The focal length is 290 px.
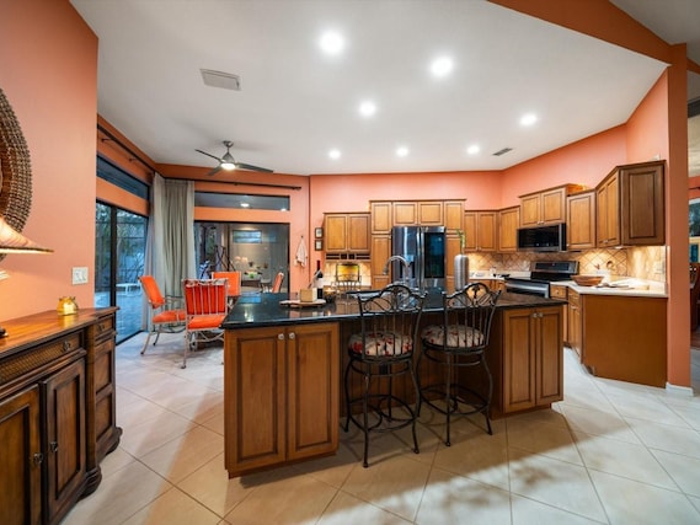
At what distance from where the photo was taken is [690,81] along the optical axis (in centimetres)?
305

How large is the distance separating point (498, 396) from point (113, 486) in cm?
249

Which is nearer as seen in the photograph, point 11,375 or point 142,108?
point 11,375

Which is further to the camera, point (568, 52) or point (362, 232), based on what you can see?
point (362, 232)

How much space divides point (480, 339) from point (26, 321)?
2.60m

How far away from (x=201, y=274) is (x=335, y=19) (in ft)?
16.2

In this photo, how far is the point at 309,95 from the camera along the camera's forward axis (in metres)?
3.10

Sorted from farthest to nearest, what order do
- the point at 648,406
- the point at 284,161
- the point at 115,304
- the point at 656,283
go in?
the point at 284,161 → the point at 115,304 → the point at 656,283 → the point at 648,406

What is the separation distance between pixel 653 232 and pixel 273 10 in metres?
3.89

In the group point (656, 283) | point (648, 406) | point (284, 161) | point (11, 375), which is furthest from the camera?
point (284, 161)

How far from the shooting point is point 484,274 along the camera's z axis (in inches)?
216

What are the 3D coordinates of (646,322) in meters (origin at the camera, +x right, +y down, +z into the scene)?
(2.89, 0.59, 2.76)

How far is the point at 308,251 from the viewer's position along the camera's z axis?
587 centimetres

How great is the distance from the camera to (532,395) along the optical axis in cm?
217

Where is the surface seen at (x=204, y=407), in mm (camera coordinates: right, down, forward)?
(-1234, 1236, 2445)

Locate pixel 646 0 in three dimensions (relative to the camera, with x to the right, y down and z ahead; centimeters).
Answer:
(235, -208, 225)

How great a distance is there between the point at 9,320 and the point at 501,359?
2.97 m

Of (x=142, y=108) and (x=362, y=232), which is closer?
(x=142, y=108)

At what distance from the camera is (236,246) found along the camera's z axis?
587 cm

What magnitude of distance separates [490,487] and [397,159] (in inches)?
185

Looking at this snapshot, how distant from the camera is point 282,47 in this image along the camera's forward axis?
237cm

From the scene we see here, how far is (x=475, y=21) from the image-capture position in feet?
6.91

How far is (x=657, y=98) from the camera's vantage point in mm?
2838
